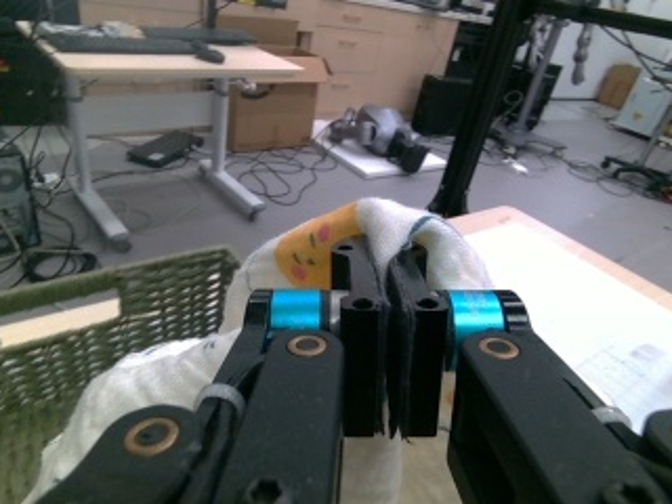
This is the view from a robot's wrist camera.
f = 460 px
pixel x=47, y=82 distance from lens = 2.250 meters.
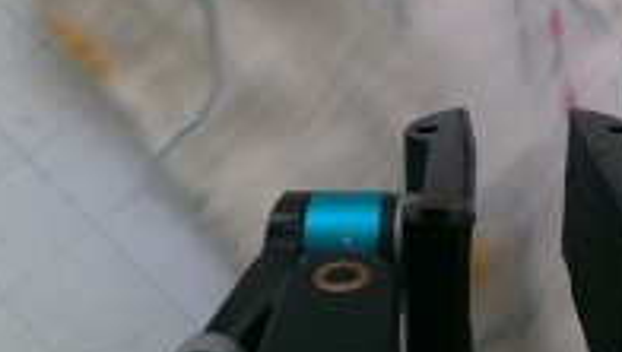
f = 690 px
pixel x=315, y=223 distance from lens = 0.084 meters.
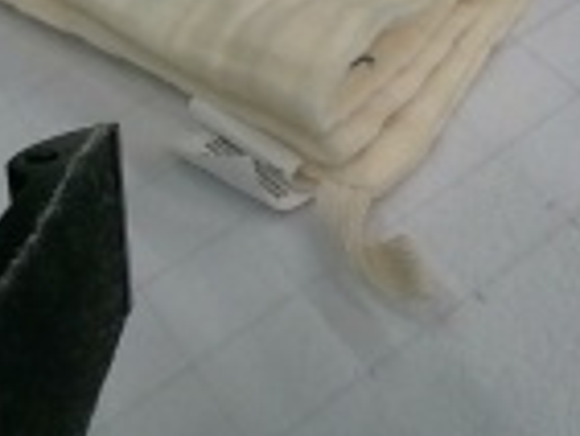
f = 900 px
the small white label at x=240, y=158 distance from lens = 0.176 meters.
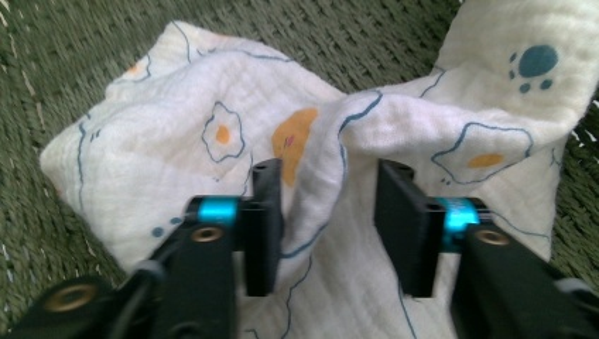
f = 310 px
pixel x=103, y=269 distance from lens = 0.151 meters.
